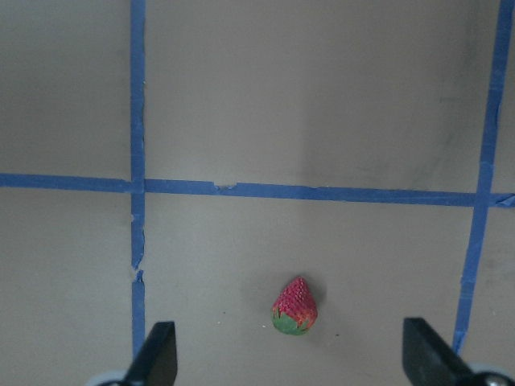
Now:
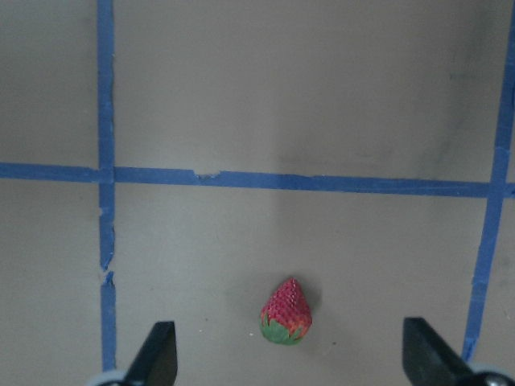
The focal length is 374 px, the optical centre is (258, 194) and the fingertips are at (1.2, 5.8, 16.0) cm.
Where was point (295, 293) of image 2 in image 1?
[303, 290]
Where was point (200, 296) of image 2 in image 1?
[219, 292]
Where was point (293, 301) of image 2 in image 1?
[301, 297]
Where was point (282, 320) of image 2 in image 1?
[291, 313]
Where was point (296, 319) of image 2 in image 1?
[303, 312]
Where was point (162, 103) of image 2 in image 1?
[187, 124]
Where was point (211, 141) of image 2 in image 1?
[229, 156]
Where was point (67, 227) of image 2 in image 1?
[103, 231]
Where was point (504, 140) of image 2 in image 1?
[488, 155]
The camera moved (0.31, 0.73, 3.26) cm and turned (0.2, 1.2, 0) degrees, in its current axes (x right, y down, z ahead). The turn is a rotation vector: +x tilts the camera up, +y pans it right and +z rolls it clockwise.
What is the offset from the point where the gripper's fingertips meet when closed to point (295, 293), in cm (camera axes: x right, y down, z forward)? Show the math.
In image 1: (303, 290)
Lens distortion: small
Without the rotation = (303, 290) rotated by (-0.2, -1.2, 0) degrees = (295, 291)
Shift in y = 291 - 293 = -2 px, too small to triangulate
Depth ≈ 23.4 cm
Right of the camera = (x - centre x) · depth / focal length = (295 - 258) · 23.4 / 374 = 2.3 cm
Down from the camera = (y - centre y) · depth / focal length = (293 - 194) · 23.4 / 374 = 6.2 cm
Offset = (right, down, depth) - fingertips = (2.3, 6.2, 23.4) - (1.2, 5.8, 16.0) = (1.1, 0.4, 7.4) cm
Is that point where the fingertips would close? no
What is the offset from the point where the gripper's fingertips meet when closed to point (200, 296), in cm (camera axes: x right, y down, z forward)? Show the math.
In image 1: (219, 292)
Lens distortion: small
Without the rotation = (219, 292) rotated by (-0.2, -1.2, 0) degrees = (211, 294)
Shift in x = 211 - 200 = 11 px
Pixels from centre = 211 - 258 = -47 px
Depth = (focal length · move right - pixels from centre · move ahead) / shift = (374 · 0.31 - (-47) · 3.26) / 11 = (115.94 - (-153.22)) / 11 = 269.16 / 11 = 24.5 cm
Right of the camera = (x - centre x) · depth / focal length = (200 - 258) · 24.5 / 374 = -3.8 cm
Down from the camera = (y - centre y) · depth / focal length = (296 - 194) · 24.5 / 374 = 6.7 cm
Offset = (right, down, depth) - fingertips = (-3.8, 6.7, 24.5) - (1.2, 5.8, 16.0) = (-5.0, 0.9, 8.5) cm
Is that point where the fingertips would close? no
